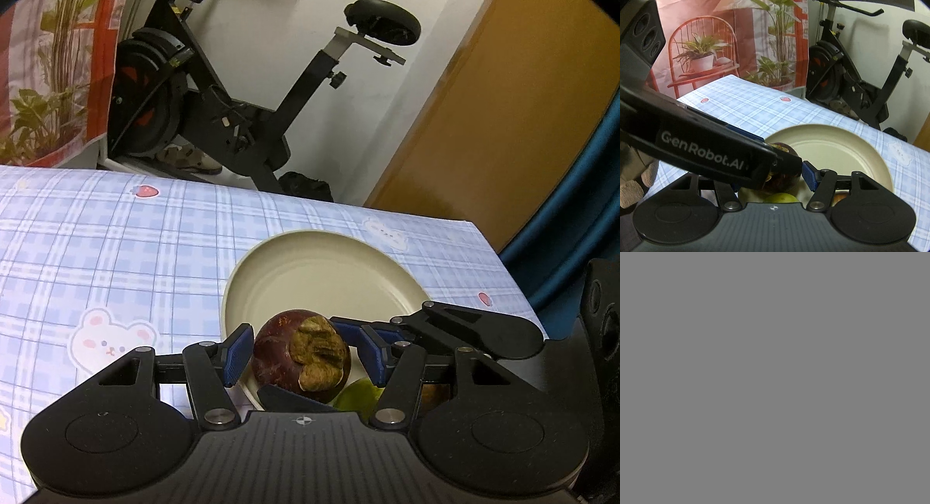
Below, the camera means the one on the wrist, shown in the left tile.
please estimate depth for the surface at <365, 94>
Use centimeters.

92.1 cm

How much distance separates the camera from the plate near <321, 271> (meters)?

0.252 m

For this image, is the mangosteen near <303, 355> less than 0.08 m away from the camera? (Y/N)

N

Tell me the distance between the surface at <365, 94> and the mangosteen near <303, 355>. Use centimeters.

105.0 cm

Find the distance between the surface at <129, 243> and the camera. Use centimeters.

20.8 cm

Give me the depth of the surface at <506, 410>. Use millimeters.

52 mm

